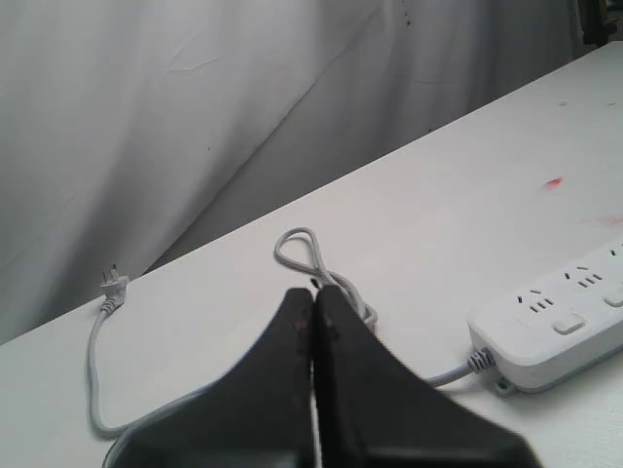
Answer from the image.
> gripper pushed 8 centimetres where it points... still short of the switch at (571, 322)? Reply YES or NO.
YES.
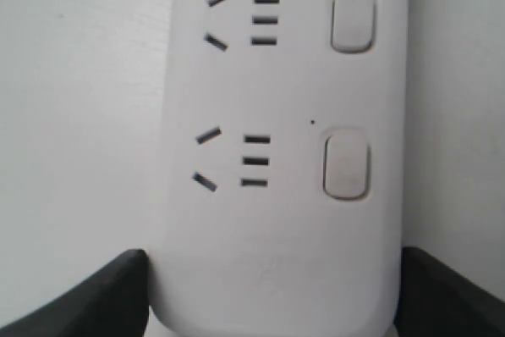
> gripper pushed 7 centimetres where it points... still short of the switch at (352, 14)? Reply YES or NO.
NO.
